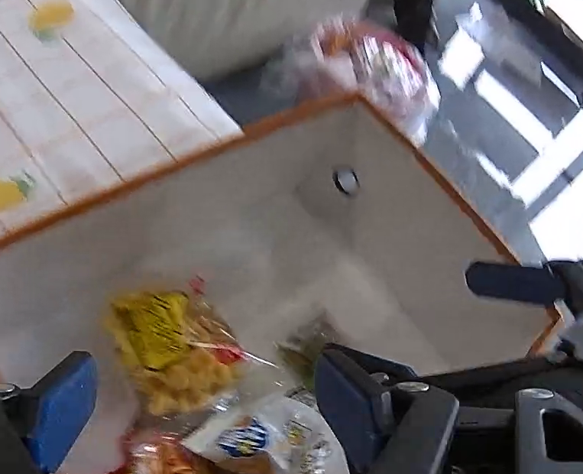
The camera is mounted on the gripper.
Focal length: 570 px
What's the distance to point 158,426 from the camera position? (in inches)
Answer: 11 in
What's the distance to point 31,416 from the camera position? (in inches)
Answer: 4 in
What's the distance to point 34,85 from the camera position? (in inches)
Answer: 17 in
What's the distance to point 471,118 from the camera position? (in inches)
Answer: 69 in
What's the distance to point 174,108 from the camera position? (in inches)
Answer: 18 in
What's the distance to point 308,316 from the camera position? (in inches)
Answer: 16 in
